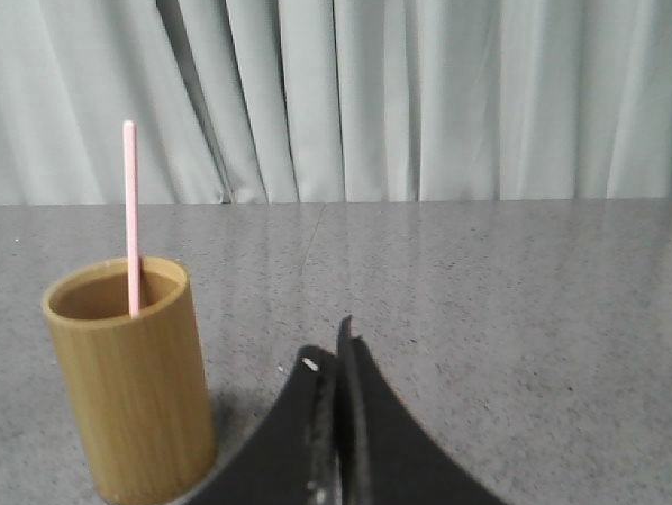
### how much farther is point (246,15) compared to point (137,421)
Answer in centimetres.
around 40.3 centimetres

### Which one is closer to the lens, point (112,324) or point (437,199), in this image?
point (112,324)

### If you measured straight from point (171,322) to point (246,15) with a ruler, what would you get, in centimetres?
around 53.9 centimetres

